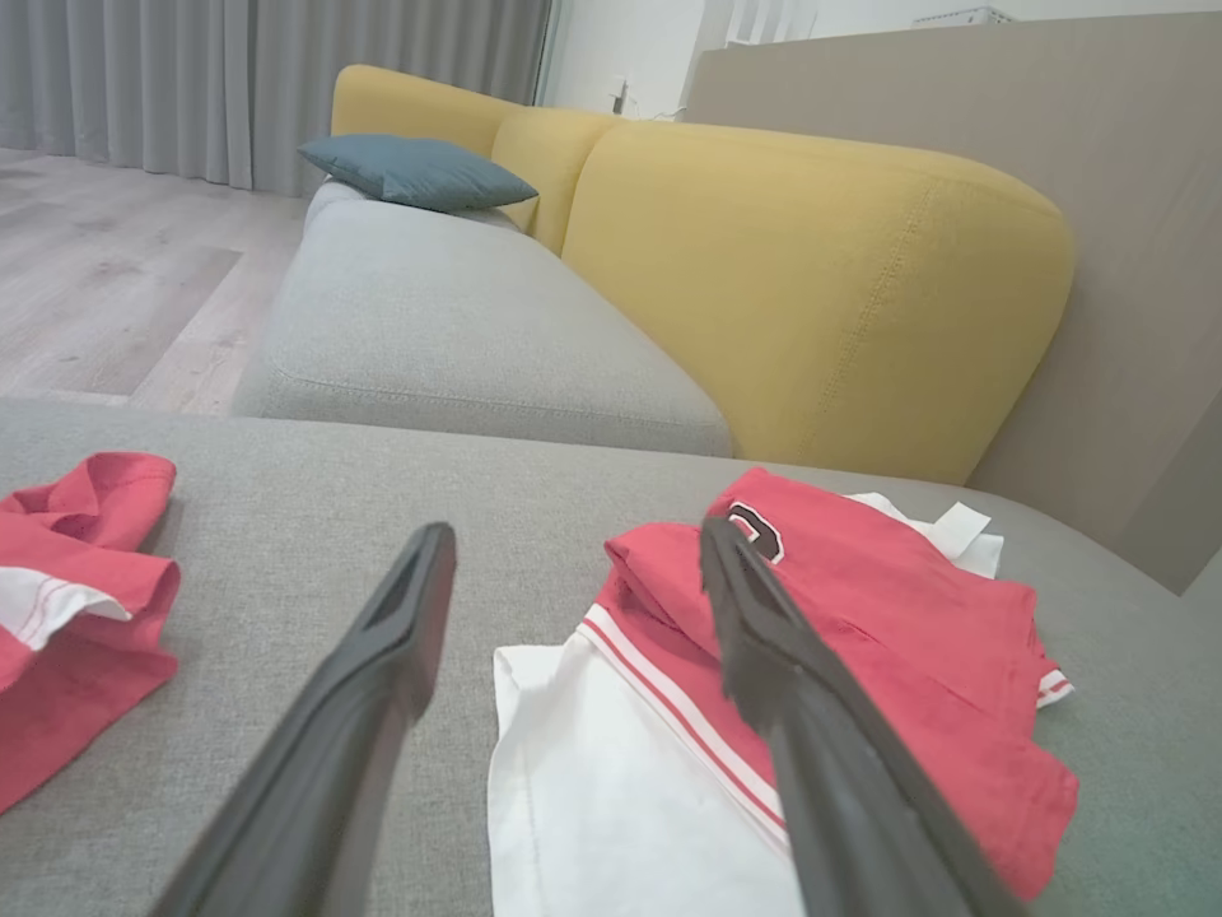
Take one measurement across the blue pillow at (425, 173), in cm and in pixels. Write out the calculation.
True size ≈ 64.7 cm
Endpoints: (300, 152), (536, 192)
Size in the image = √((536 - 300)² + (192 - 152)²) = 239 px
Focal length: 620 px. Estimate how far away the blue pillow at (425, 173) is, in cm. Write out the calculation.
Distance from the camera = focal length × true size / size in the image = 620 × 64.7 / 239 = 167.8 cm
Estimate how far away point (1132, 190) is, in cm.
68.3
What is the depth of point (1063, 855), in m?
0.254
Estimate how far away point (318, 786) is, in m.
0.061
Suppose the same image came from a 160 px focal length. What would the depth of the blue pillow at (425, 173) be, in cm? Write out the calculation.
Distance from the camera = focal length × true size / size in the image = 160 × 64.7 / 239 = 43.3 cm
